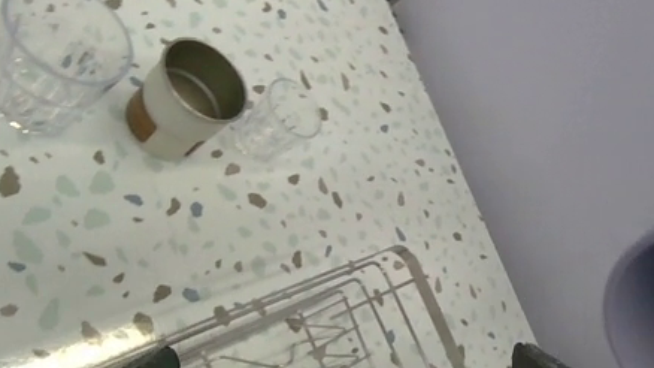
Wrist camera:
Physically, the tan cup at <175, 127> is about 101 mm in length.
The tan cup at <175, 127> is approximately 66 mm in width.
